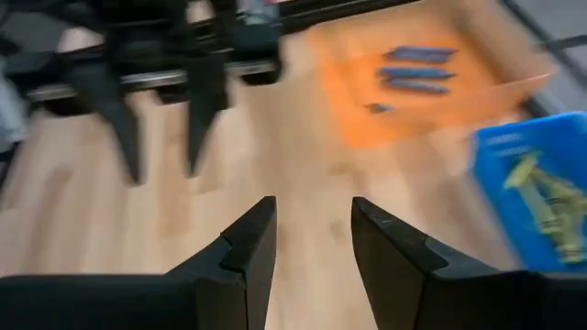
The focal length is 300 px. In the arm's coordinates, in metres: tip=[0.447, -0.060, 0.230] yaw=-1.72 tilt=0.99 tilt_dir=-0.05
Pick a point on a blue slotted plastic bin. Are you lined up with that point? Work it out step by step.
Blue slotted plastic bin: at (553, 136)
Where the gripper would land, going straight down: (335, 315)
Offset right in the image ≈ 0.254 m
Offset up in the image ≈ 0.168 m
Image right, in the arm's axes = (cos(yaw), sin(yaw)) = (cos(-1.72), sin(-1.72)) = (-0.149, -0.989)
Image up, in the arm's axes = (-sin(yaw), cos(yaw)) = (0.989, -0.149)
Move = offset right × image right + offset up × image up = 0.254 × (-0.149, -0.989) + 0.168 × (0.989, -0.149) = (0.128, -0.276) m
Target = tip + move = (0.447, -0.060) + (0.128, -0.276) = (0.575, -0.336) m
Distance to move = √(0.128² + (-0.276)²) = 0.304 m
Lined up (within 0.02 m)? 0.304 ≥ 0.02, so no
